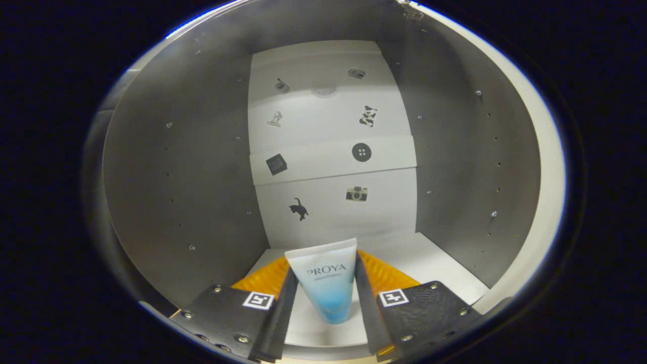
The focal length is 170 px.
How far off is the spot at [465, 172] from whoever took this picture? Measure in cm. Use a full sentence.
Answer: The z-distance from the camera to the spot at [465, 172] is 17 cm.
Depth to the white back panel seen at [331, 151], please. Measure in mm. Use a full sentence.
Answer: Relative to the camera, the white back panel seen at [331, 151] sits at a depth of 308 mm.
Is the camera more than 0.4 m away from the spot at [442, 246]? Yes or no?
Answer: no
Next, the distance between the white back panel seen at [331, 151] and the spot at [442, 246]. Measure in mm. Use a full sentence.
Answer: The distance separating the white back panel seen at [331, 151] and the spot at [442, 246] is roughly 290 mm.
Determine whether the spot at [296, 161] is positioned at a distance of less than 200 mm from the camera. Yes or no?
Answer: no
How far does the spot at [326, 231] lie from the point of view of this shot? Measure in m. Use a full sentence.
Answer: The camera is separated from the spot at [326, 231] by 0.33 m.
